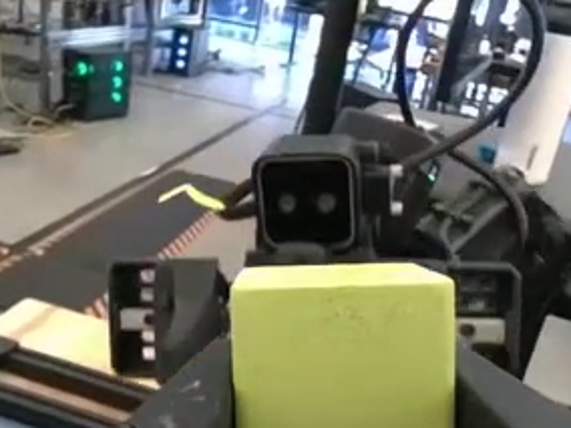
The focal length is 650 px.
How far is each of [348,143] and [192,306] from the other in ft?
0.365

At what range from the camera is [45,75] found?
4180 millimetres

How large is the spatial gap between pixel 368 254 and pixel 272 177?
56 mm

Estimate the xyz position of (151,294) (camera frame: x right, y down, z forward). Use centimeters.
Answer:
(-6.2, 3.8, 30.1)

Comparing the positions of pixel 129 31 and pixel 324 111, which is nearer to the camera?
pixel 324 111

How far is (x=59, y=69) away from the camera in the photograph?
4279 mm

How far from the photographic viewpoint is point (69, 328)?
0.636 m

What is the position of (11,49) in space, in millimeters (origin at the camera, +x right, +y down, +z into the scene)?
(-1758, -1047, 4219)

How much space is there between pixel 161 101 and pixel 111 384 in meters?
4.725

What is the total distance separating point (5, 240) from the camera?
2.593m

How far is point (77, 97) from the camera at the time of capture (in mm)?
4292

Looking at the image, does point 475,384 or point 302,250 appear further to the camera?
point 302,250

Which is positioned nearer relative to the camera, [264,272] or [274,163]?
[264,272]

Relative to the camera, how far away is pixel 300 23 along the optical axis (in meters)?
5.459

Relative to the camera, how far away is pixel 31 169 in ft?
10.984

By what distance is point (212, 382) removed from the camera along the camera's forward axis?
87mm

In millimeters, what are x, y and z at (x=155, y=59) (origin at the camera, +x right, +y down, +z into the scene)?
(-1050, -1237, 5357)

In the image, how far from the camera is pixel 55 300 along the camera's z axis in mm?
2246

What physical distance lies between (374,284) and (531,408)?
0.025 meters

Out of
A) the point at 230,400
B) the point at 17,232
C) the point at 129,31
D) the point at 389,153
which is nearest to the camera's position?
the point at 230,400

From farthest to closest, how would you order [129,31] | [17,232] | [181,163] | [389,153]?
1. [129,31]
2. [181,163]
3. [17,232]
4. [389,153]

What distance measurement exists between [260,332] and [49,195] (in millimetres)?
3202

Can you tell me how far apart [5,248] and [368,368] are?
8.852 feet
